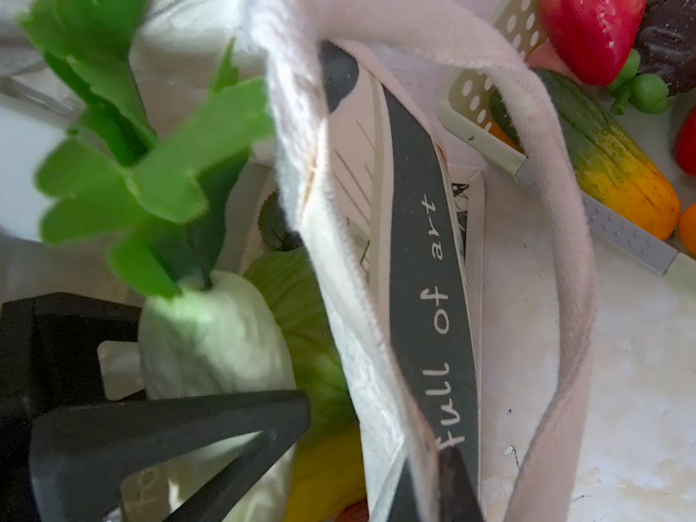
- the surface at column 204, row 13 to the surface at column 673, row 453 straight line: 286 millimetres.
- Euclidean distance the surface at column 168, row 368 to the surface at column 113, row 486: 35 millimetres.
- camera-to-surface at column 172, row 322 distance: 142 millimetres.
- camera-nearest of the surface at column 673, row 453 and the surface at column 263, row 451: The surface at column 263, row 451.
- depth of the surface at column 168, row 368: 148 millimetres.
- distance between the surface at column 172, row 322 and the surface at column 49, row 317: 49 millimetres.
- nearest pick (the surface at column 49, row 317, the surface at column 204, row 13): The surface at column 204, row 13.
